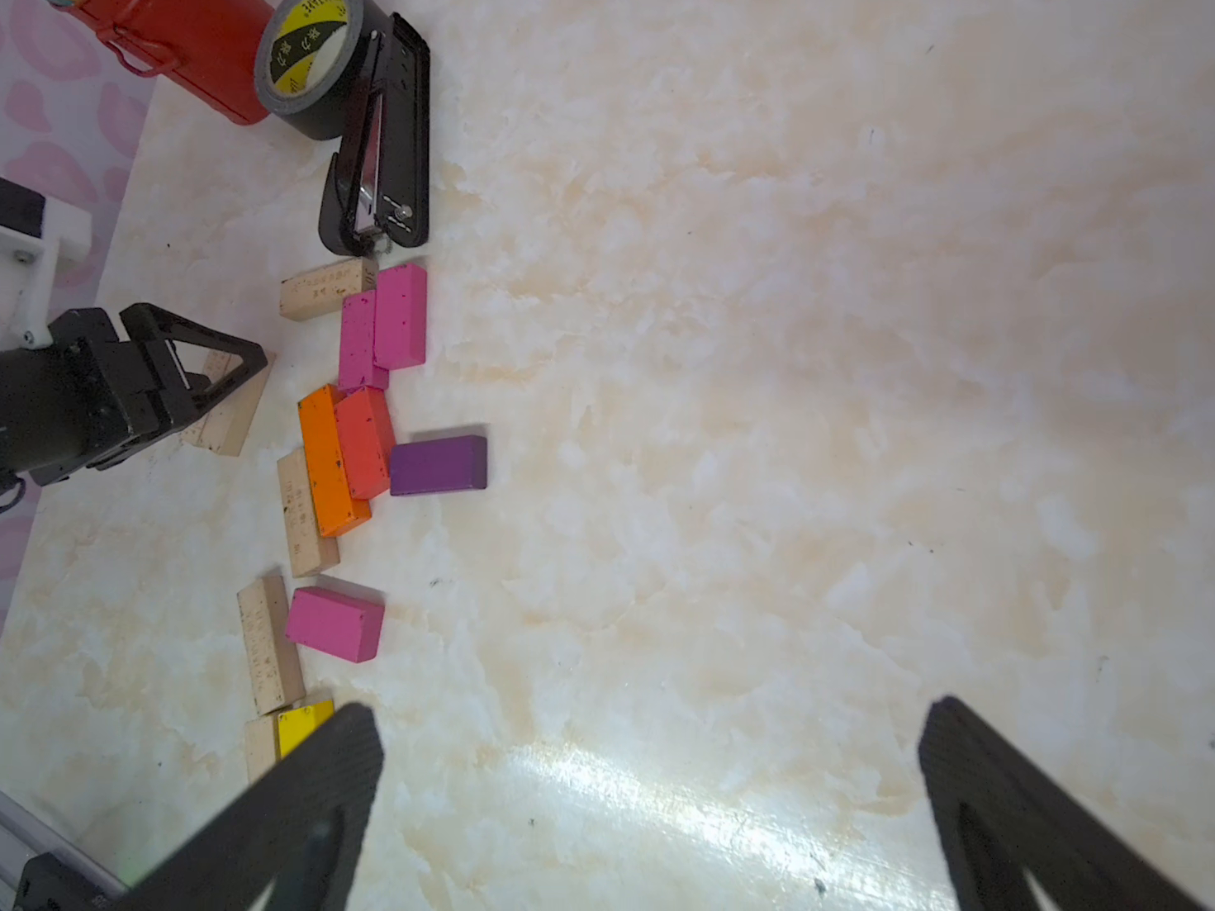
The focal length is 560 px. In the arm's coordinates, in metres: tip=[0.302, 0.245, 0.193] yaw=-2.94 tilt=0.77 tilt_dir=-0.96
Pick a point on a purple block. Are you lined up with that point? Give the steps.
Purple block: pixel (434, 465)
Spot straight below the gripper: (781, 625)
Offset right in the image ~ -0.192 m
Offset up in the image ~ 0.076 m
Image right, in the arm's axes = (cos(yaw), sin(yaw)) = (cos(-2.94), sin(-2.94)) = (-0.980, -0.200)
Image up, in the arm's axes = (-sin(yaw), cos(yaw)) = (0.200, -0.980)
Move = offset right * image right + offset up * image up = -0.192 * (-0.980, -0.200) + 0.076 * (0.200, -0.980) = (0.203, -0.036) m
Target = tip + move = (0.302, 0.245) + (0.203, -0.036) = (0.505, 0.209) m
Distance to move = sqrt(0.203**2 + (-0.036)**2) = 0.206 m
Lined up (within 0.02 m)? 0.206 >= 0.02, so no
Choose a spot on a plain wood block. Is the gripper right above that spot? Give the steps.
Plain wood block: pixel (313, 293)
Spot straight below the gripper: (781, 625)
Offset right in the image ~ -0.302 m
Offset up in the image ~ 0.190 m
Image right, in the arm's axes = (cos(yaw), sin(yaw)) = (cos(-2.94), sin(-2.94)) = (-0.980, -0.200)
Image up, in the arm's axes = (-sin(yaw), cos(yaw)) = (0.200, -0.980)
Move = offset right * image right + offset up * image up = -0.302 * (-0.980, -0.200) + 0.190 * (0.200, -0.980) = (0.334, -0.126) m
Target = tip + move = (0.302, 0.245) + (0.334, -0.126) = (0.636, 0.119) m
Distance to move = sqrt(0.334**2 + (-0.126)**2) = 0.357 m
Lined up (within 0.02 m)? 0.357 >= 0.02, so no
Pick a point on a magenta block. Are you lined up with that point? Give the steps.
Magenta block: pixel (335, 623)
Spot straight below the gripper: (781, 625)
Offset right in the image ~ -0.257 m
Offset up in the image ~ -0.010 m
Image right, in the arm's axes = (cos(yaw), sin(yaw)) = (cos(-2.94), sin(-2.94)) = (-0.980, -0.200)
Image up, in the arm's axes = (-sin(yaw), cos(yaw)) = (0.200, -0.980)
Move = offset right * image right + offset up * image up = -0.257 * (-0.980, -0.200) + (-0.010) * (0.200, -0.980) = (0.250, 0.061) m
Target = tip + move = (0.302, 0.245) + (0.250, 0.061) = (0.552, 0.306) m
Distance to move = sqrt(0.250**2 + 0.061**2) = 0.257 m
Lined up (within 0.02 m)? 0.257 >= 0.02, so no
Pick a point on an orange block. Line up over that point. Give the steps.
Orange block: pixel (341, 513)
Spot straight below the gripper: (781, 625)
Offset right in the image ~ -0.261 m
Offset up in the image ~ 0.051 m
Image right, in the arm's axes = (cos(yaw), sin(yaw)) = (cos(-2.94), sin(-2.94)) = (-0.980, -0.200)
Image up, in the arm's axes = (-sin(yaw), cos(yaw)) = (0.200, -0.980)
Move = offset right * image right + offset up * image up = -0.261 * (-0.980, -0.200) + 0.051 * (0.200, -0.980) = (0.266, 0.002) m
Target = tip + move = (0.302, 0.245) + (0.266, 0.002) = (0.568, 0.247) m
Distance to move = sqrt(0.266**2 + 0.002**2) = 0.266 m
Already lined up (within 0.02 m)? 0.266 >= 0.02, so no
